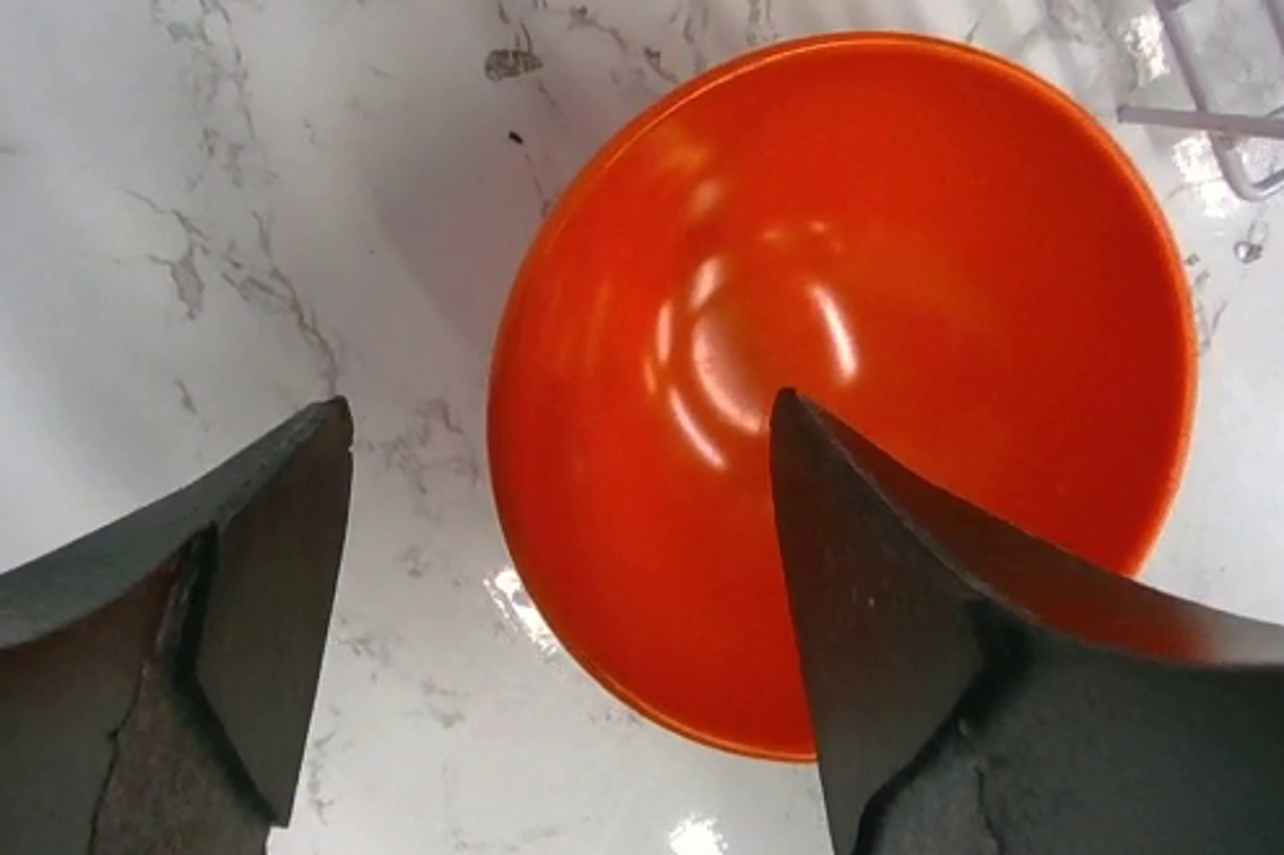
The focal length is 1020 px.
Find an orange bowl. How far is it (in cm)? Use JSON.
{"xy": [877, 224], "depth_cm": 17.0}
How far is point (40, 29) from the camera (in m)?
0.18
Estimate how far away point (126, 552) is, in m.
0.09
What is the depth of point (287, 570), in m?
0.12
